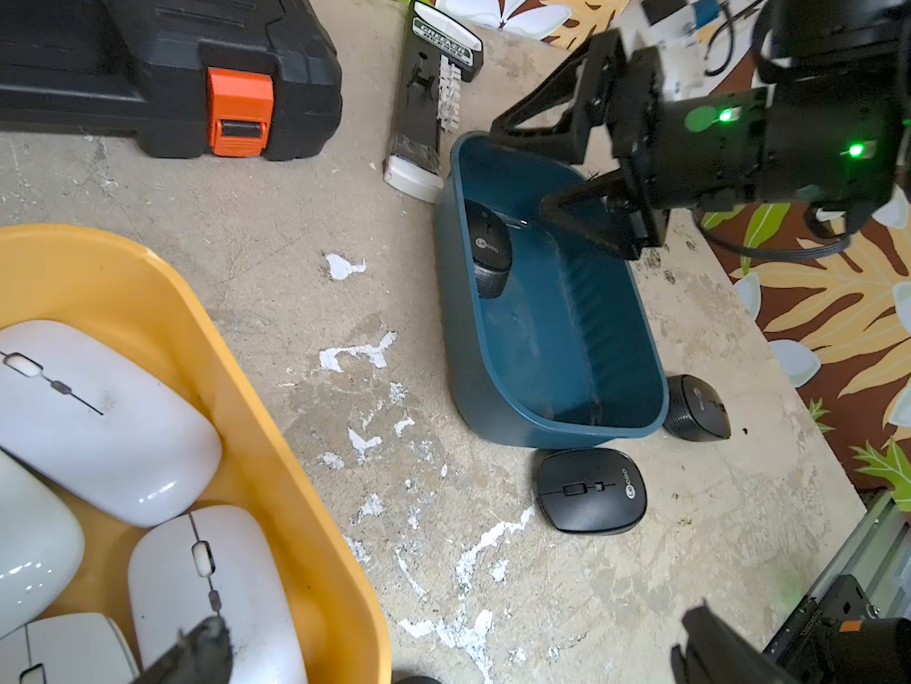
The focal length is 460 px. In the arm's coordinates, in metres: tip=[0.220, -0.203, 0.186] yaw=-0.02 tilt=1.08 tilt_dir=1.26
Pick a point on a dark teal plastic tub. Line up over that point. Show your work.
Dark teal plastic tub: at (555, 367)
Spot straight below the gripper: (308, 659)
Error right in the picture ≈ 0.177 m
Error up in the picture ≈ 0.208 m
Picture right, in the arm's axes = (cos(yaw), sin(yaw)) = (cos(-0.02), sin(-0.02)) = (1.000, -0.020)
Picture up, in the arm's axes = (-sin(yaw), cos(yaw)) = (0.020, 1.000)
Move = error right · picture right + error up · picture up = 0.177 · (1.000, -0.020) + 0.208 · (0.020, 1.000) = (0.181, 0.204) m
New position = tip + move = (0.220, -0.203) + (0.181, 0.204) = (0.401, 0.001) m
Length of the move = √(0.181² + 0.204²) = 0.273 m
Lined up before the move (within 0.02 m)? 0.273 ≥ 0.02, so no
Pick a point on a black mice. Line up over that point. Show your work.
Black mice: at (587, 485)
Spot straight below the gripper: (308, 659)
Error right in the picture ≈ 0.177 m
Error up in the picture ≈ 0.103 m
Picture right, in the arm's axes = (cos(yaw), sin(yaw)) = (cos(-0.02), sin(-0.02)) = (1.000, -0.020)
Picture up, in the arm's axes = (-sin(yaw), cos(yaw)) = (0.020, 1.000)
Move = error right · picture right + error up · picture up = 0.177 · (1.000, -0.020) + 0.103 · (0.020, 1.000) = (0.179, 0.099) m
New position = tip + move = (0.220, -0.203) + (0.179, 0.099) = (0.399, -0.104) m
Length of the move = √(0.179² + 0.099²) = 0.205 m
Lined up before the move (within 0.02 m)? 0.205 ≥ 0.02, so no
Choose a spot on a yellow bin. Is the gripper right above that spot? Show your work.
Yellow bin: at (127, 298)
Spot straight below the gripper: (308, 659)
Error right in the picture ≈ -0.115 m
Error up in the picture ≈ 0.143 m
Picture right, in the arm's axes = (cos(yaw), sin(yaw)) = (cos(-0.02), sin(-0.02)) = (1.000, -0.020)
Picture up, in the arm's axes = (-sin(yaw), cos(yaw)) = (0.020, 1.000)
Move = error right · picture right + error up · picture up = -0.115 · (1.000, -0.020) + 0.143 · (0.020, 1.000) = (-0.112, 0.145) m
New position = tip + move = (0.220, -0.203) + (-0.112, 0.145) = (0.108, -0.058) m
Length of the move = √((-0.112)² + 0.145²) = 0.183 m
Lined up (within 0.02 m)? 0.183 ≥ 0.02, so no
